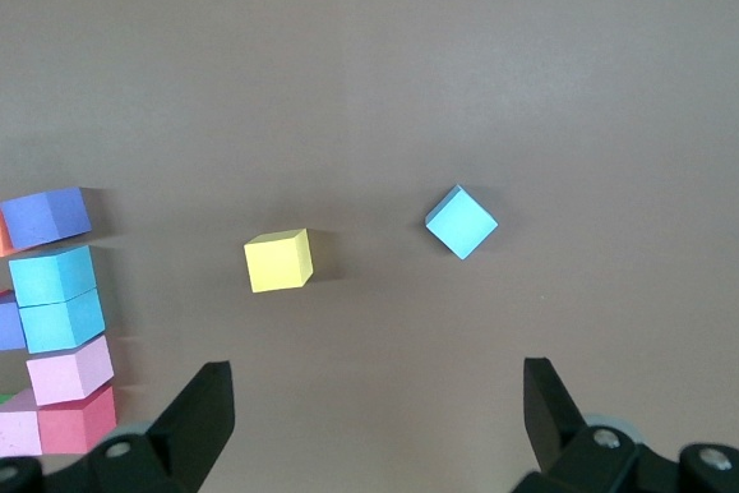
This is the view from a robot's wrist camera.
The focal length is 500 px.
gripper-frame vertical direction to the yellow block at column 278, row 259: down
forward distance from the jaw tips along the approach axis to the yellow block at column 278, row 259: 16.5 inches
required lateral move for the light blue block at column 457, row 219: right
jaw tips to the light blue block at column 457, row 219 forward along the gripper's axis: 16.3 inches
